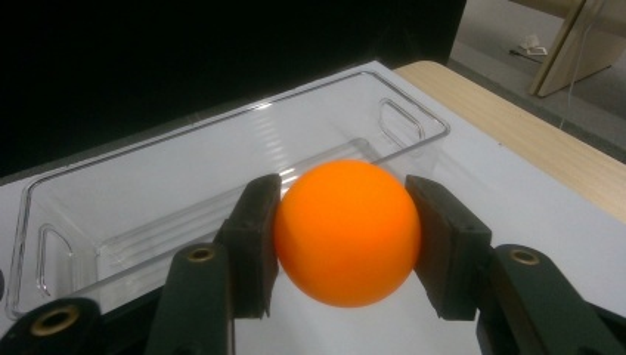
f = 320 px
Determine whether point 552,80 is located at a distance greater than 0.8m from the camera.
Yep
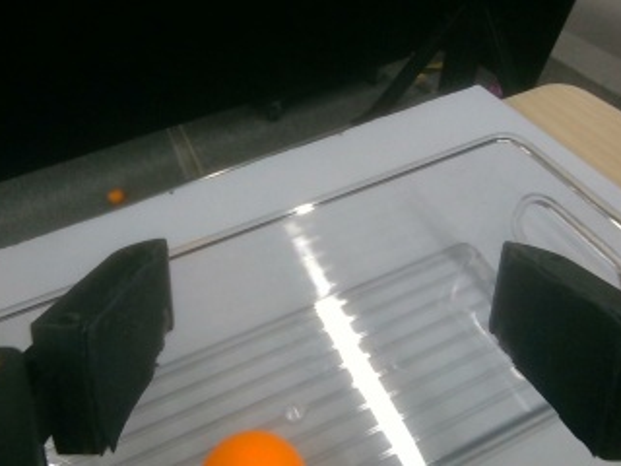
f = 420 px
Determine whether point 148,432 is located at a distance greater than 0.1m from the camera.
Yep
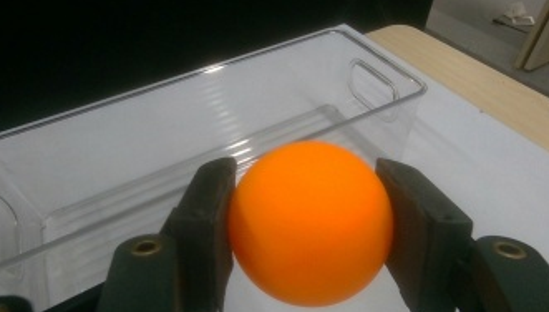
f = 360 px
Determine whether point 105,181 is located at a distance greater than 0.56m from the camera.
Nope
